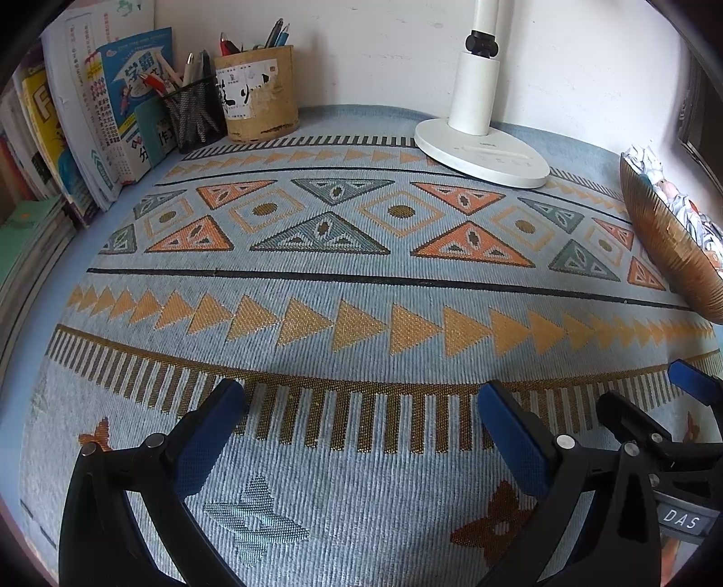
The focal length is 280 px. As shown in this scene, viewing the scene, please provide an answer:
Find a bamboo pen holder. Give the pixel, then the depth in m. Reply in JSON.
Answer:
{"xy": [257, 92], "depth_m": 0.224}

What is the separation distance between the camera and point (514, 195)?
0.684ft

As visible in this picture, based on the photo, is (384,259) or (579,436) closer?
(579,436)

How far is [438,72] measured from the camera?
0.258 m

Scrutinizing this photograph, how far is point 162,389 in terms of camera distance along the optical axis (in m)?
0.108

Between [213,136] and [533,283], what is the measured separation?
398 mm

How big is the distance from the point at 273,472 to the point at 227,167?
27.4cm

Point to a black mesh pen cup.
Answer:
(193, 115)

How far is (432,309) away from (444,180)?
0.137 metres

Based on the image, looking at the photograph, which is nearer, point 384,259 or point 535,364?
point 535,364

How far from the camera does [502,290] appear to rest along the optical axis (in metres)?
0.145

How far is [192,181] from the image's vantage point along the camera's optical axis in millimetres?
228

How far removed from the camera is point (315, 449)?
98mm

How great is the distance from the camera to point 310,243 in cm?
16.5

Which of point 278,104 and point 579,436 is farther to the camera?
point 278,104

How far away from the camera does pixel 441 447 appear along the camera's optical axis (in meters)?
0.097

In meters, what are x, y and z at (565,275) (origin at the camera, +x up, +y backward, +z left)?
(0.018, -0.153, -0.143)

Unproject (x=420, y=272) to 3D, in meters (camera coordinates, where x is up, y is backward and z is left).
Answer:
(0.016, -0.152, -0.035)

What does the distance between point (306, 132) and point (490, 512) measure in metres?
0.374
